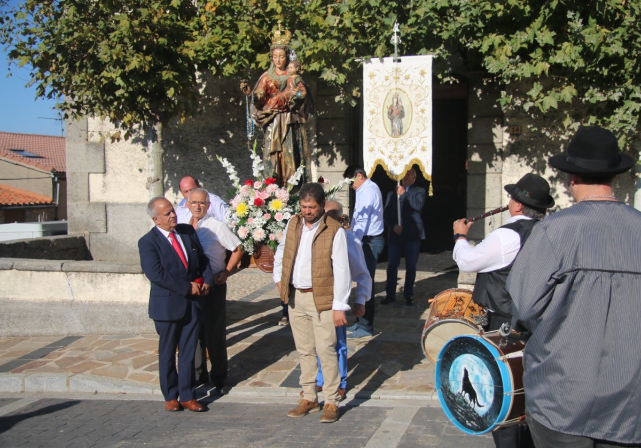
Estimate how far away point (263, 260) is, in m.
6.945
